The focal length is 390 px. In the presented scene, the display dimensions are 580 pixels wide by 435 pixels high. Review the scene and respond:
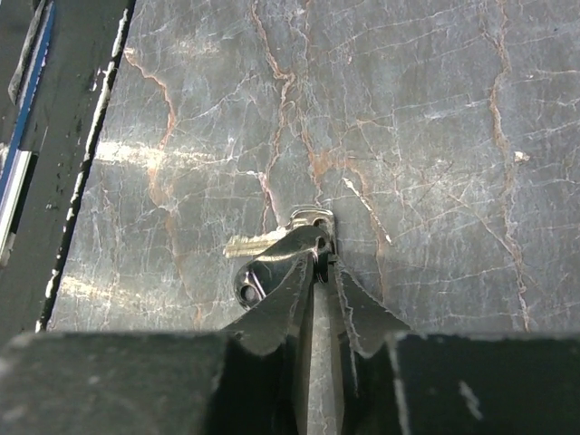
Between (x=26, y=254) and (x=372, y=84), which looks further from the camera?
(x=26, y=254)

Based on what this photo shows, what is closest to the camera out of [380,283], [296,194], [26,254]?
[380,283]

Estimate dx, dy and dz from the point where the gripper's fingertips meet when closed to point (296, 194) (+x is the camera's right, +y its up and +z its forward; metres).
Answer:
(-0.008, 0.027, 0.019)

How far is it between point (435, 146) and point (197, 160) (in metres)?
0.111

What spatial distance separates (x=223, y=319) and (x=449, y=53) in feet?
0.476

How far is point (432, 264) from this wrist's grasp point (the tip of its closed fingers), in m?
0.042

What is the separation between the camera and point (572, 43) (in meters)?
0.133

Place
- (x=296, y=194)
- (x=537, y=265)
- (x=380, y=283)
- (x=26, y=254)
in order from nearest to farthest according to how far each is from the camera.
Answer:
(x=537, y=265) → (x=380, y=283) → (x=296, y=194) → (x=26, y=254)

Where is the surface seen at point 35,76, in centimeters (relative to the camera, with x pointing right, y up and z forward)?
(-15.6, 8.7, 25.4)

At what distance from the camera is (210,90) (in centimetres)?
19.9

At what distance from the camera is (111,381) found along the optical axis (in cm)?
3.3

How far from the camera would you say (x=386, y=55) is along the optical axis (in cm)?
16.3

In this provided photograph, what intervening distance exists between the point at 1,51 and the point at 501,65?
30.2 cm

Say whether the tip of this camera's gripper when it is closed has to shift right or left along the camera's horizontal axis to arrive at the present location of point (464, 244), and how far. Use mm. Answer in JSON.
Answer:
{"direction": "right", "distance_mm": 51}

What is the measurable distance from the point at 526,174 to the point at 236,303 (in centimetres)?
12.5

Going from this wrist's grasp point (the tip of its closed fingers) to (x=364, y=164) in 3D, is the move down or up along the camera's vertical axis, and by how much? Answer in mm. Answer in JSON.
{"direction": "up", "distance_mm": 39}

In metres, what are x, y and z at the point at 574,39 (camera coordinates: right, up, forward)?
(0.103, 0.065, 0.133)

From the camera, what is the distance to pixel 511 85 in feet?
0.457

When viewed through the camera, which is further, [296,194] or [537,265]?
[296,194]

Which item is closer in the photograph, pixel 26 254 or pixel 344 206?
pixel 344 206

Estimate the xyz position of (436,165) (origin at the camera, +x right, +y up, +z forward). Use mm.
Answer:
(56, 20, 146)

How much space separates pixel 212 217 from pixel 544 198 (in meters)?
0.136

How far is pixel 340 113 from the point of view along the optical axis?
16.7 cm

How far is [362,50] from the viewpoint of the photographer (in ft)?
0.550

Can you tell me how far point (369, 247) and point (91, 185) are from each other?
15.7 cm

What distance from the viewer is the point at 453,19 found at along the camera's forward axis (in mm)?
153

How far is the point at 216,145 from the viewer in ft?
0.627
